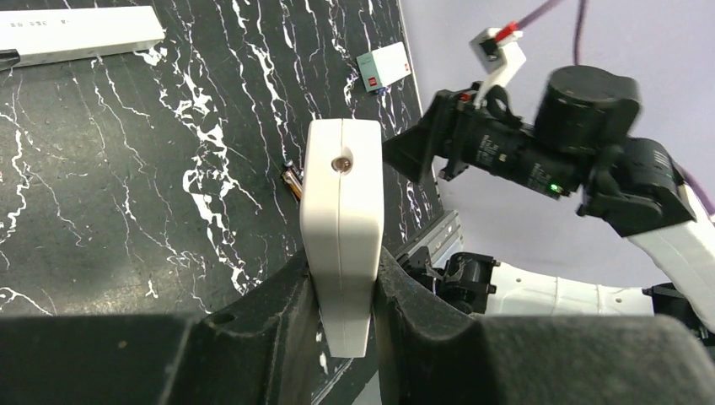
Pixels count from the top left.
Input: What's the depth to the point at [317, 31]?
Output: 491mm.
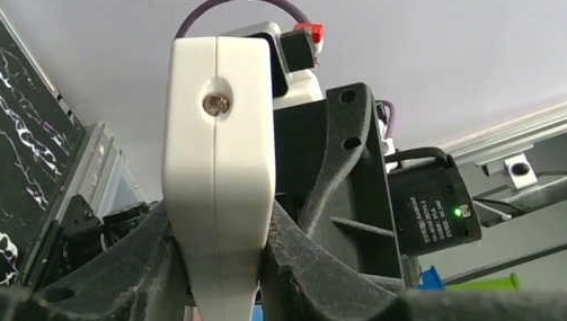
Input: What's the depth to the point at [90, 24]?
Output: 694mm.
